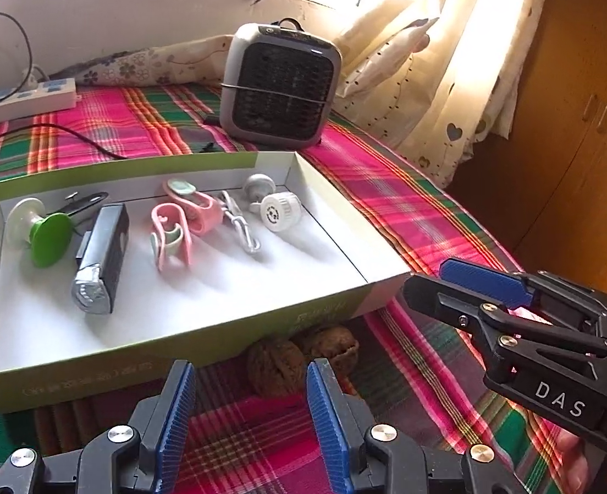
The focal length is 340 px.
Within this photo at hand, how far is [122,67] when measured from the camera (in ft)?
1.333

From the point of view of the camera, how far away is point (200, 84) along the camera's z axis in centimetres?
49.2

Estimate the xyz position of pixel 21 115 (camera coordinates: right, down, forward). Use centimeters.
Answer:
(-33.7, -17.8, 28.9)

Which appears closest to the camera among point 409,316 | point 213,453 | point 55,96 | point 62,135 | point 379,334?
point 213,453

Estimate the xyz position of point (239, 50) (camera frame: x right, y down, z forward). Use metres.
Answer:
(-0.055, -0.198, 0.296)

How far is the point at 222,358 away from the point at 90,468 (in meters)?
0.105

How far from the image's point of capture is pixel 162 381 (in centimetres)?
14.0

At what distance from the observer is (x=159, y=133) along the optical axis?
32.6 cm

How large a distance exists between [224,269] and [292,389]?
0.091 metres

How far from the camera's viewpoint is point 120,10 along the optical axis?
0.380m

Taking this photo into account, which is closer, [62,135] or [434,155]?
[62,135]

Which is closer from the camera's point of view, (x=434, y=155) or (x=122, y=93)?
(x=122, y=93)

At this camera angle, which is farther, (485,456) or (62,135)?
(62,135)

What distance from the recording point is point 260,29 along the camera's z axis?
0.289 metres

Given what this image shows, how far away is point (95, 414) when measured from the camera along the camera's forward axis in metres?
0.116

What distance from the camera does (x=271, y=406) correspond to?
0.495 ft

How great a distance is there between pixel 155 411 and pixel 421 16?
2.333 feet

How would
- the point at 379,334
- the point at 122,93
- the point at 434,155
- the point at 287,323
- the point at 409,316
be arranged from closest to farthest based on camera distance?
the point at 287,323, the point at 379,334, the point at 409,316, the point at 122,93, the point at 434,155

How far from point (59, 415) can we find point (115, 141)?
0.895 feet

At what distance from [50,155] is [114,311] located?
0.199 meters

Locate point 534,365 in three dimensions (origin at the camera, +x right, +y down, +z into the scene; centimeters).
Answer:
(8.0, 3.6, 9.0)

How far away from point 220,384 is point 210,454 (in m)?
0.036

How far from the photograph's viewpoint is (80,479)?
0.154ft
